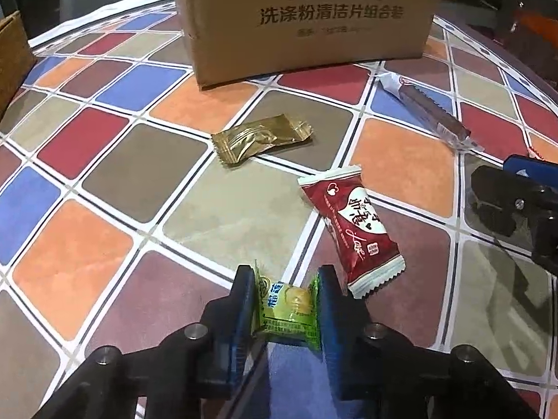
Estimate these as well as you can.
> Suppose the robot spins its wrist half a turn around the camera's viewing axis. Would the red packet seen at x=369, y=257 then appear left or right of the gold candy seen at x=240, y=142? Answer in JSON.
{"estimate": "left"}
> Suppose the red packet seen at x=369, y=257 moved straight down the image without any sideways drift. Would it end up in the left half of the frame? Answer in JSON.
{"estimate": "no"}
